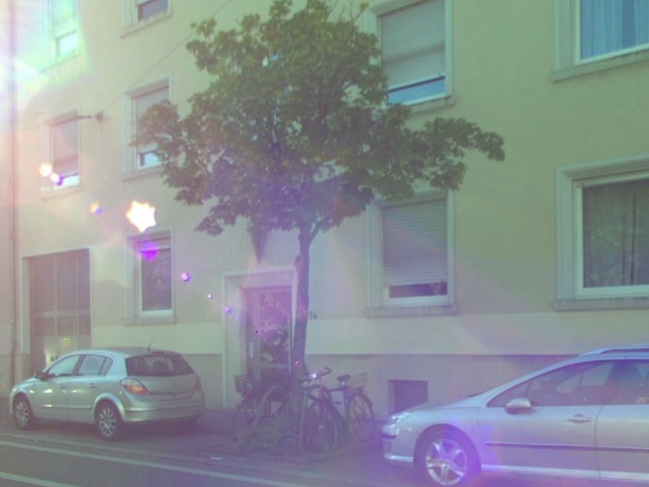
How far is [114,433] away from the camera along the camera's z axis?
1213 cm

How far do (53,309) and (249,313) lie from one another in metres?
7.98

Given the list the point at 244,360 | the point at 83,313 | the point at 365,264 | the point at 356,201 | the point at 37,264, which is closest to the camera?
the point at 356,201

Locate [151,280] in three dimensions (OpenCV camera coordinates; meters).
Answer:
(-3.85, 0.80, 17.66)

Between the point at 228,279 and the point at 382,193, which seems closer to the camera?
the point at 382,193

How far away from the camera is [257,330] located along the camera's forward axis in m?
15.6

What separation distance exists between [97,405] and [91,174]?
7.78m

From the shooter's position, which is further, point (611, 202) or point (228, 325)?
point (228, 325)

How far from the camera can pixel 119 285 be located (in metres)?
17.9

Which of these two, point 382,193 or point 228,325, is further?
point 228,325

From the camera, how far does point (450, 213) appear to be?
12877 mm

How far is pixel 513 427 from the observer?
7.82m

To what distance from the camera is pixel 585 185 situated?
11862 millimetres

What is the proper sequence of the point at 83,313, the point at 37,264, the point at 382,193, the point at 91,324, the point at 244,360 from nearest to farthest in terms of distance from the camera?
1. the point at 382,193
2. the point at 244,360
3. the point at 83,313
4. the point at 37,264
5. the point at 91,324

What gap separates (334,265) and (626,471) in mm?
7586

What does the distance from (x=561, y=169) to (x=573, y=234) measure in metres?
0.91

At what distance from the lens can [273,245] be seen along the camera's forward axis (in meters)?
15.1

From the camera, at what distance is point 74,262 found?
19454mm

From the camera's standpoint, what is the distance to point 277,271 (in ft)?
49.1

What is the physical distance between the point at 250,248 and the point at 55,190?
23.8ft

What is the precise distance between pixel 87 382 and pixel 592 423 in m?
8.17

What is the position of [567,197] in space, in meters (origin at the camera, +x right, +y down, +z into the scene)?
(3.41, -0.60, 11.84)

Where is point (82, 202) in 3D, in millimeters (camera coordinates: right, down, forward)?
(-5754, -932, 18996)
